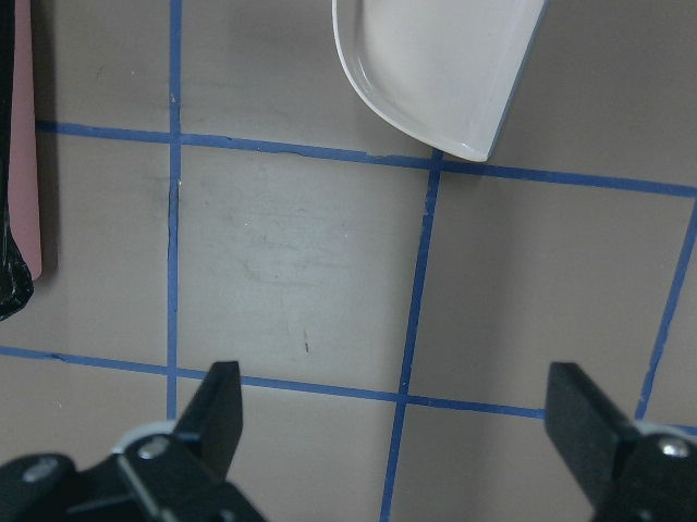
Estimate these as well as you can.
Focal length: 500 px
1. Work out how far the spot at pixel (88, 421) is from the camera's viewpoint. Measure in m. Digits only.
0.528
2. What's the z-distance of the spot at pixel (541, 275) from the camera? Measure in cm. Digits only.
47.0
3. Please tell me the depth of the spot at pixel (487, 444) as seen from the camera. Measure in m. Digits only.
0.502
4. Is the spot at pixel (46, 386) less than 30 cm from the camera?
no
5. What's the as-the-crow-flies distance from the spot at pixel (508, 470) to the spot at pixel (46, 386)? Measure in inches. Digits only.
19.0
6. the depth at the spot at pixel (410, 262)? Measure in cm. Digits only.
47.7
